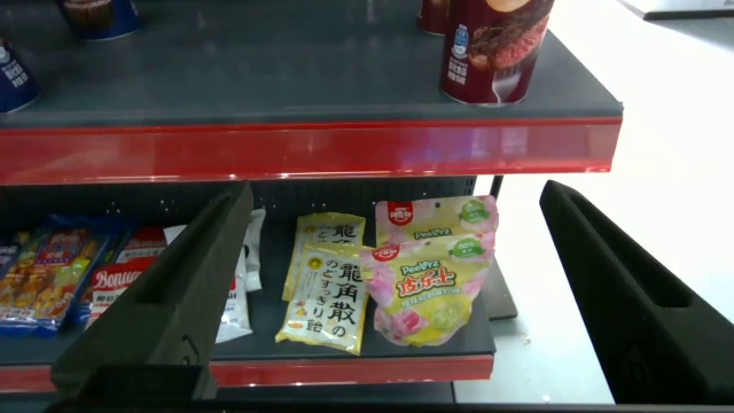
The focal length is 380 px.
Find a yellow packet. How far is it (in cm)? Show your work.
Location: (325, 314)
Endpoints: (296, 290), (366, 302)
Size in the image = √((366 − 296)² + (302 − 290)²) = 71 px
True size ≈ 12.1 cm
Depth = focal length × true size ÷ size in the image = 380 × 12.1 ÷ 71 = 64.8 cm
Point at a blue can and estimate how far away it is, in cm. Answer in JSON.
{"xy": [100, 18], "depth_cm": 37.5}
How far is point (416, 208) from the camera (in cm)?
53.6
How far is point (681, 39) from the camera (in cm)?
259.3
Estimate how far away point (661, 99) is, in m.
2.128
